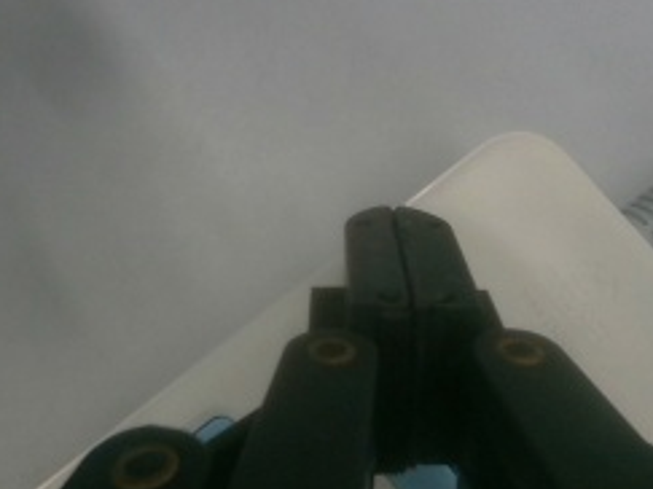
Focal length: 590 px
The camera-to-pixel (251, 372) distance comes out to 0.111 meters.
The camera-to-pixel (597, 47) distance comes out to 0.153 meters.
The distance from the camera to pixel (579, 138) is 0.149 meters.
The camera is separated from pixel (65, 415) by 0.139 meters.
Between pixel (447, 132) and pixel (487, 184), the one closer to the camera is pixel (487, 184).
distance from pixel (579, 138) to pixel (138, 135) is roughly 0.114 meters
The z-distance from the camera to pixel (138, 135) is 0.151 meters.
